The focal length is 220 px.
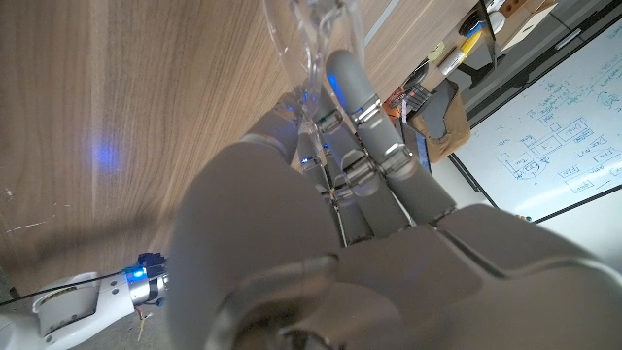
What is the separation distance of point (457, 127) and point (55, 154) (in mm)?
1965

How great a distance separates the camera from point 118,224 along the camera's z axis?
432mm

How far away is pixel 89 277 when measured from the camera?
33.8 centimetres

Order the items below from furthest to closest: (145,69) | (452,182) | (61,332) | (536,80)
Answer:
(452,182) > (536,80) > (61,332) > (145,69)

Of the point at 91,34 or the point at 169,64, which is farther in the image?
the point at 169,64

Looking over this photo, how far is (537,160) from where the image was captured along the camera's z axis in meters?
1.525

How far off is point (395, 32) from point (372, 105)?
0.418m

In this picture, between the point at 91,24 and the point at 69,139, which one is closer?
the point at 91,24

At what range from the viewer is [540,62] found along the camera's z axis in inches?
57.31

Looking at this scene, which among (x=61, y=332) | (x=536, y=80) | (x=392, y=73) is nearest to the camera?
(x=61, y=332)

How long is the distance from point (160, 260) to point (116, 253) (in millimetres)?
243

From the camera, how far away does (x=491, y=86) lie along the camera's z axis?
63.98 inches

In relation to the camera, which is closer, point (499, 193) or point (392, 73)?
point (392, 73)

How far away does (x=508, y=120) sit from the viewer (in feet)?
5.224

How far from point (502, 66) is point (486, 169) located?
69.5 cm

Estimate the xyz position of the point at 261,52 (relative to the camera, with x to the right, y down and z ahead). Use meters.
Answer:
(-0.070, -0.171, 0.300)

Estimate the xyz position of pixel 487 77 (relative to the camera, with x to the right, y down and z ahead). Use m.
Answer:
(1.323, -0.752, 1.626)

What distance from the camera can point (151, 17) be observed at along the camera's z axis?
0.207 metres

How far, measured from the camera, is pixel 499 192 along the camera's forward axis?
1684mm

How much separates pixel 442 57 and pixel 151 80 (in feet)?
3.738

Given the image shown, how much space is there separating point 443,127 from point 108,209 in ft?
6.127

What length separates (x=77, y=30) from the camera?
189mm

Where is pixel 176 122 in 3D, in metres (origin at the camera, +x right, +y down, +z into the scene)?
(-0.201, -0.085, 0.318)
